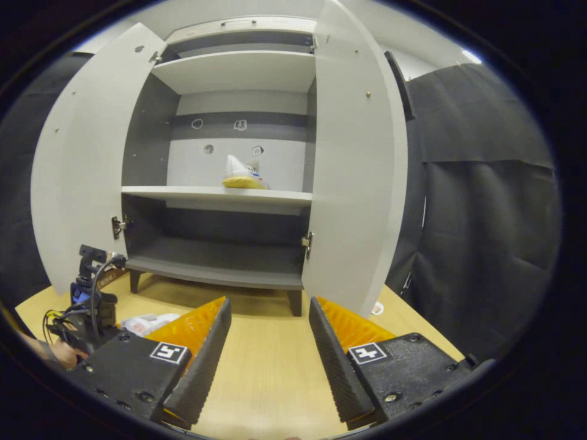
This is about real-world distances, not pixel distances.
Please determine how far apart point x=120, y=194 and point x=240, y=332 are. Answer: ~47.5 cm.
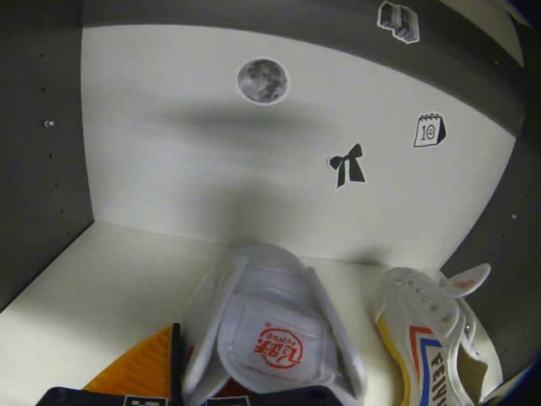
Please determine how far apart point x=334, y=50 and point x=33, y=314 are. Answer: ~31.7 cm.
